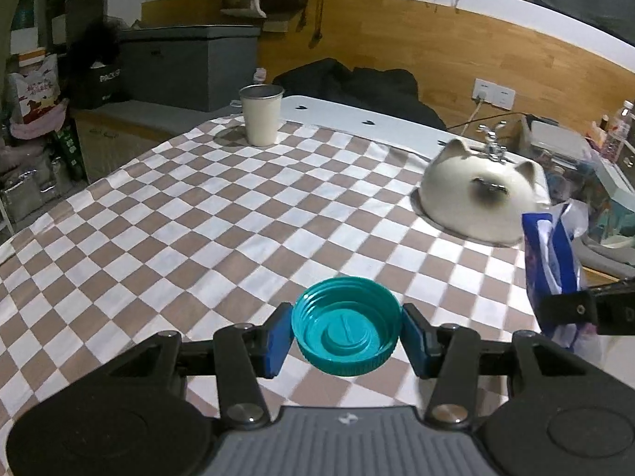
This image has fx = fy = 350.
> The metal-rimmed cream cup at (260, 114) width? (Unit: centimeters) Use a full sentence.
The width across the metal-rimmed cream cup at (260, 114) works out to 6.9 centimeters.
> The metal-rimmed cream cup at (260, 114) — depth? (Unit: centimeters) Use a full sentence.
From the viewpoint of this photo, the metal-rimmed cream cup at (260, 114) is 58.4 centimeters away.
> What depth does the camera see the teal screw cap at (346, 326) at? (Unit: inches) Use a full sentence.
The z-distance from the camera to the teal screw cap at (346, 326) is 5.3 inches.
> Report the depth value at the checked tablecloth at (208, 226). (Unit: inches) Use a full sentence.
The z-distance from the camera to the checked tablecloth at (208, 226) is 16.7 inches.
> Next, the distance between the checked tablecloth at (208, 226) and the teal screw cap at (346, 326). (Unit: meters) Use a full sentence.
The Euclidean distance from the checked tablecloth at (208, 226) to the teal screw cap at (346, 326) measures 0.342 meters.
